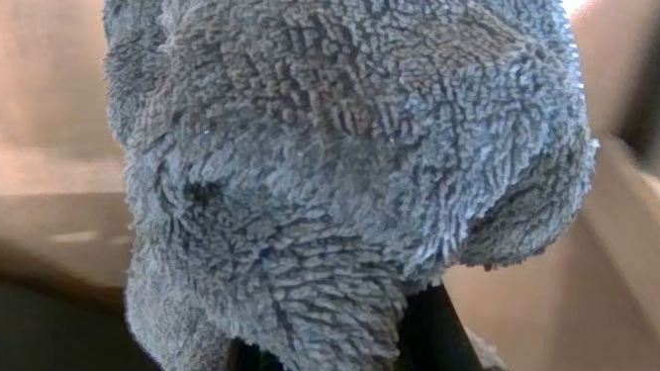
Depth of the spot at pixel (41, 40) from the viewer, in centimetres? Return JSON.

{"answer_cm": 40.9}

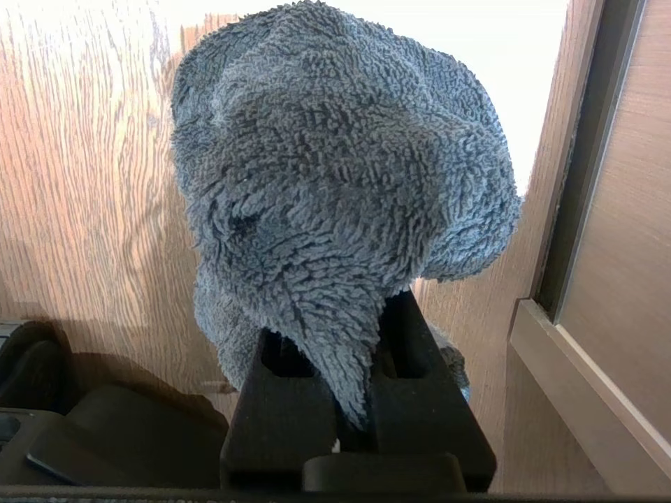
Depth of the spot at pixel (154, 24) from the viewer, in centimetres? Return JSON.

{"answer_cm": 38.7}

